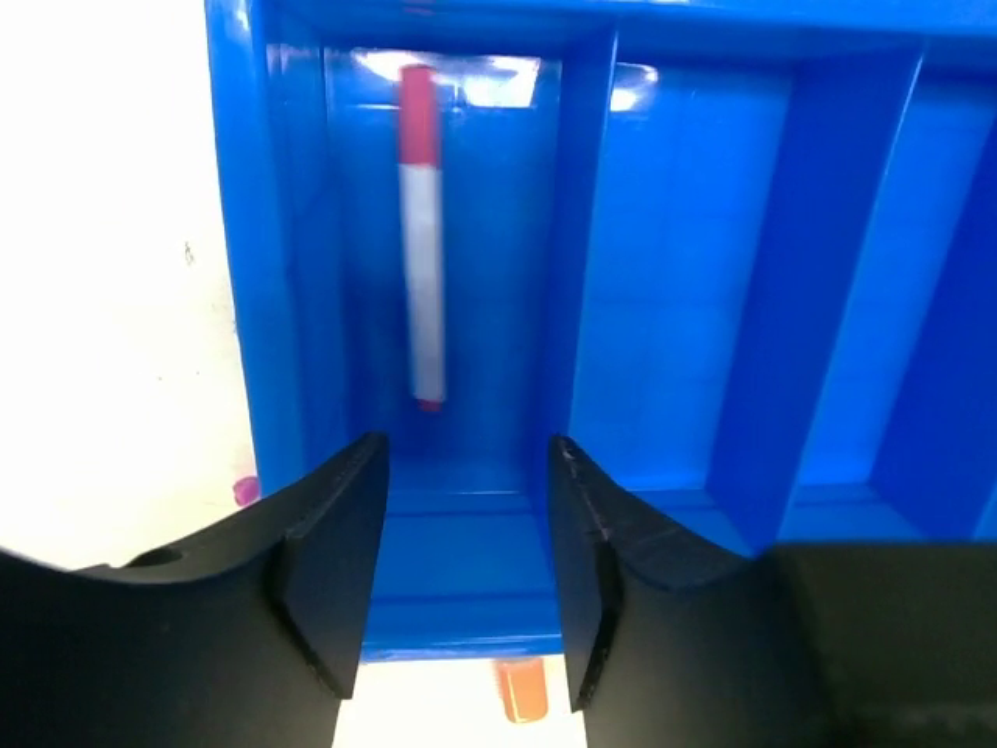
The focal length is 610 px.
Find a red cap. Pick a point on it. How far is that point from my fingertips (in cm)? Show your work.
Where the fingertips would meet: pixel (464, 449), depth ≈ 14.9 cm
Red cap: pixel (416, 97), depth ≈ 19.8 cm
Forward = object depth - fingertip depth = 19.8 - 14.9 = 4.9 cm
Right of the fingertips ≈ -1.7 cm
Down from the fingertips ≈ -10.9 cm
Total distance = √(forward² + right² + down²) = √(4.9² + (-1.7)² + (-10.9)²) = 12.1 cm
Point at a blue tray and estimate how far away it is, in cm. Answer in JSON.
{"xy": [722, 206], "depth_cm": 22.8}
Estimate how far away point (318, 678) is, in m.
0.094
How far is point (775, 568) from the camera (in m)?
0.039
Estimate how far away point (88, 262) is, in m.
0.221
